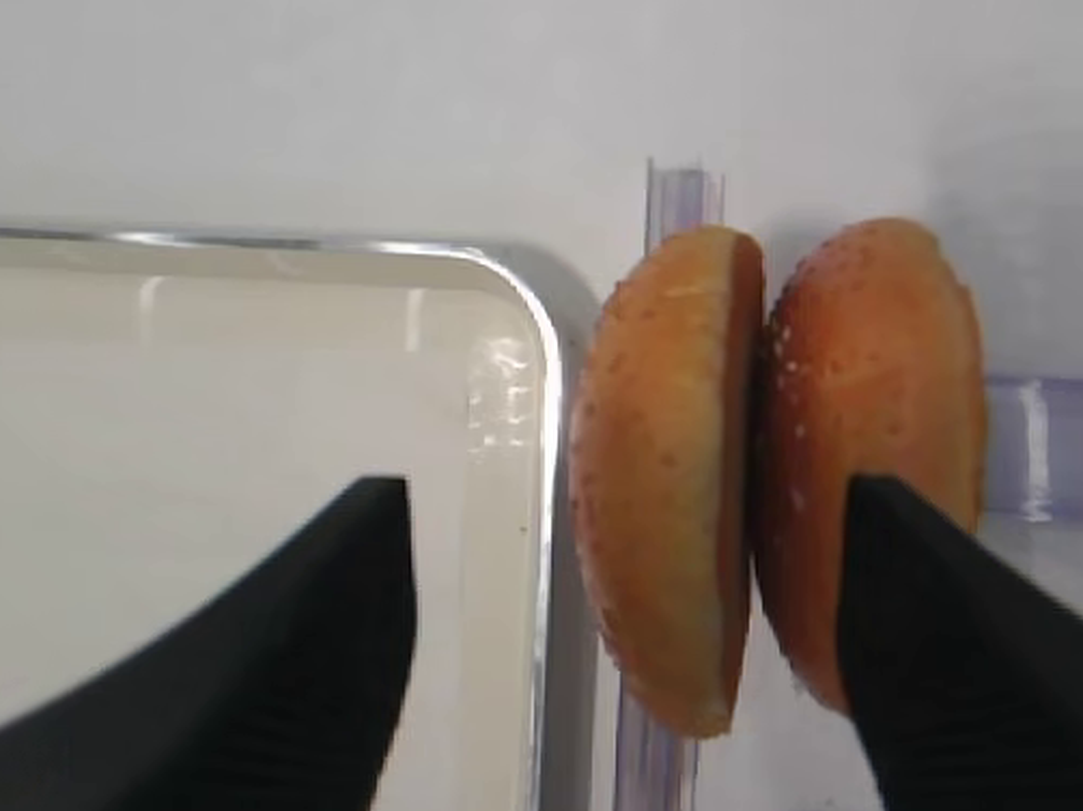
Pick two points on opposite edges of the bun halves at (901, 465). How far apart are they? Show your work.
Physical size ≈ 3.9 cm
Opposite edges: (759, 459), (983, 469)
Size in pixels = √((983 - 759)² + (469 - 459)²) = 224 px
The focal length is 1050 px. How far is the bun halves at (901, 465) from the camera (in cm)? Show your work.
Distance = focal length · physical size / size in pixels = 1050 · 3.9 / 224 = 18.3 cm
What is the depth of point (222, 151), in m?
0.29
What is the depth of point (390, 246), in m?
0.26
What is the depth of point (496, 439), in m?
0.28
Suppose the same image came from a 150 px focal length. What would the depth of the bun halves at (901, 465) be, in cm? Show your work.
Distance = focal length · physical size / size in pixels = 150 · 3.9 / 224 = 2.6 cm
